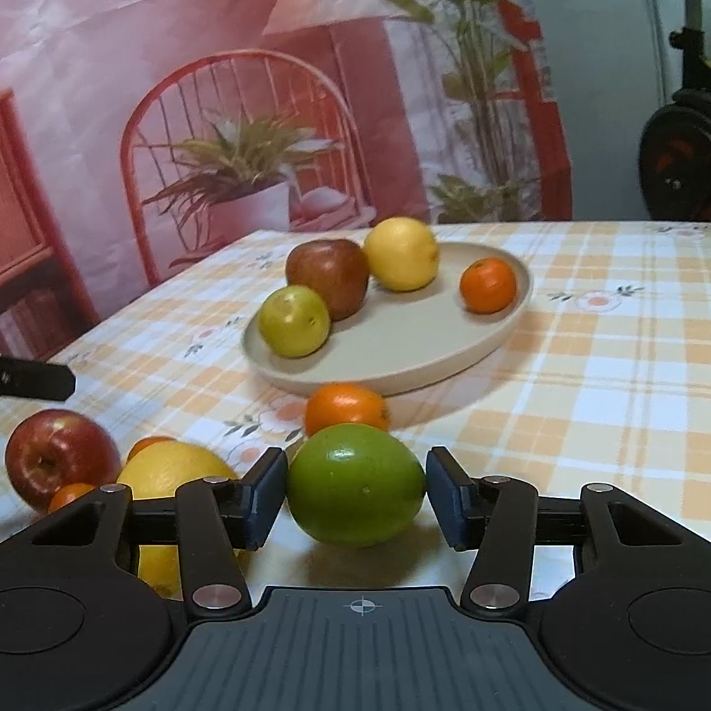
Prompt: Reading the picture like a line of English text, which of the small orange at pixel (486, 284) or the loose orange at pixel (345, 406) would you reach last?
Response: the small orange

Prompt: In a copy of this image mirrored left-to-right, is the dark red apple to the left or right of the small orange at pixel (486, 284)?
Response: right

Prompt: For which would a laser rangefinder at the camera measure a shorter light flight time: the big yellow fruit at pixel (170, 468) or the dark red apple?
Response: the big yellow fruit

Prompt: A box must be placed so both the dark red apple and the big yellow fruit at pixel (170, 468) are to its right in the image. Which one should it sit just beside, the dark red apple or the big yellow fruit at pixel (170, 468)?
Response: the big yellow fruit

Prompt: Under the convention that brightness falls off with distance from the lens in a depth image, which object shows up more dimly, the lemon or the green fruit at pixel (356, 474)?
Response: the lemon

Prompt: With the photo rotated by one half turn, is the green fruit at pixel (356, 474) to the left or right of the big yellow fruit at pixel (170, 468)?
Response: left

